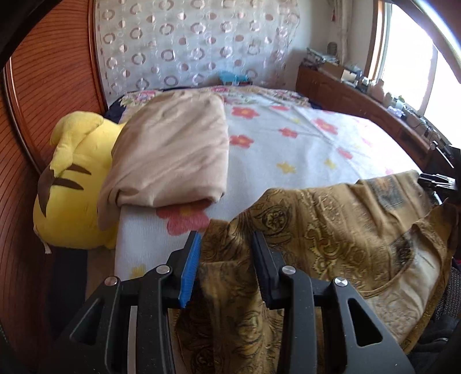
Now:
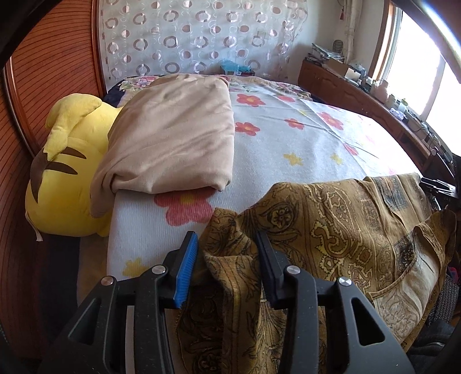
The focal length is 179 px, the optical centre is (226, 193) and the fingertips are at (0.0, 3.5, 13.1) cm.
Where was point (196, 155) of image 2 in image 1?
[192, 170]
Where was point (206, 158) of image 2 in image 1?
[201, 173]
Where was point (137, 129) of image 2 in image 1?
[137, 148]
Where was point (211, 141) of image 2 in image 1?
[206, 156]
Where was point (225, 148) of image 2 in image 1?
[219, 162]
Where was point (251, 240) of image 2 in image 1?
[243, 244]
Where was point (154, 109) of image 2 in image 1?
[153, 128]
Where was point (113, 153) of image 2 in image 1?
[117, 171]
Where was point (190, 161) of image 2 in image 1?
[187, 176]
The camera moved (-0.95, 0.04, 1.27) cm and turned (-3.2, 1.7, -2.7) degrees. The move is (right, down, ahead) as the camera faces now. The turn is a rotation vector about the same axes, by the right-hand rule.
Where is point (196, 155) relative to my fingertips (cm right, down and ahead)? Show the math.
In image 1: (192, 170)
Lens distortion: small
Without the rotation = (192, 170) rotated by (3.2, -1.7, 2.7) degrees = (188, 158)
Parallax in x = 188 - 196 = -8 px, too small to triangulate
Depth by eye ≈ 15.4 cm
Right of the camera ≈ -2.7 cm
Down from the camera ≈ -3.4 cm
From the fingertips = (right, down, depth) - fingertips = (-2.7, -3.4, 15.4) - (0.0, 3.5, 13.1) = (-2.7, -6.9, 2.3) cm
Is that point where the fingertips would close? no
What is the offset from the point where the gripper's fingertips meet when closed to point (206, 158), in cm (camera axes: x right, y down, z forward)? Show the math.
In image 1: (201, 173)
Lens distortion: small
Without the rotation = (201, 173) rotated by (3.2, -1.7, 2.7) degrees = (197, 161)
Parallax in x = 197 - 206 = -9 px, too small to triangulate
Depth by eye ≈ 15.3 cm
Right of the camera = (x - centre x) · depth / focal length = (206 - 226) · 15.3 / 179 = -1.7 cm
Down from the camera = (y - centre y) · depth / focal length = (158 - 193) · 15.3 / 179 = -3.0 cm
From the fingertips = (right, down, depth) - fingertips = (-1.7, -3.0, 15.3) - (0.0, 3.5, 13.1) = (-1.7, -6.5, 2.2) cm
Is that point where the fingertips would close? no
